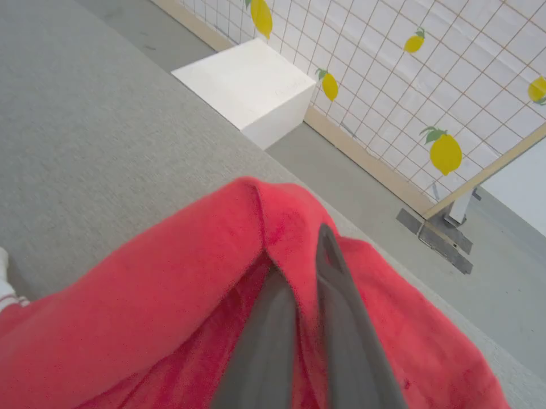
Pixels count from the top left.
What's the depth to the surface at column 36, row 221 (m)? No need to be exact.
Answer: 0.22 metres
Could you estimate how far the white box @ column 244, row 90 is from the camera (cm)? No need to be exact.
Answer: 67 centimetres
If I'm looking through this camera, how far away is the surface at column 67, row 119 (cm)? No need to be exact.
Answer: 28 centimetres
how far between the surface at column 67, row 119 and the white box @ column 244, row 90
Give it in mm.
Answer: 460 millimetres
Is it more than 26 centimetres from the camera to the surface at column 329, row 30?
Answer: yes
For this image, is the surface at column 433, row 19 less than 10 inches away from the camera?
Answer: no
